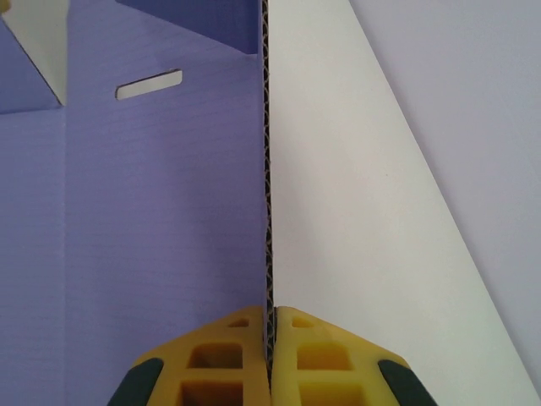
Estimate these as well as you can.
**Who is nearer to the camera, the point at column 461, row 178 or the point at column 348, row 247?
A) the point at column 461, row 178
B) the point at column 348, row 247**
B)

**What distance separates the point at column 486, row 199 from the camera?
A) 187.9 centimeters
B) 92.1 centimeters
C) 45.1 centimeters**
C)

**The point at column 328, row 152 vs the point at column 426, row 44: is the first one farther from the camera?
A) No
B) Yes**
A)

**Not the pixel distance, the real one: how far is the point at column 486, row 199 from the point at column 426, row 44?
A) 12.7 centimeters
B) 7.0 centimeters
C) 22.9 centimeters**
C)

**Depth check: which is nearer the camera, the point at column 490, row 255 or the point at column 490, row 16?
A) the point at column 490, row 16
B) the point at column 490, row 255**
A)

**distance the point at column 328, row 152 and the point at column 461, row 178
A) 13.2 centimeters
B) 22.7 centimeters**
B)

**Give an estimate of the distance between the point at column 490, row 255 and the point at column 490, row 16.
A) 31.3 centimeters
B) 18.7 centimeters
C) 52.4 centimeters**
A)

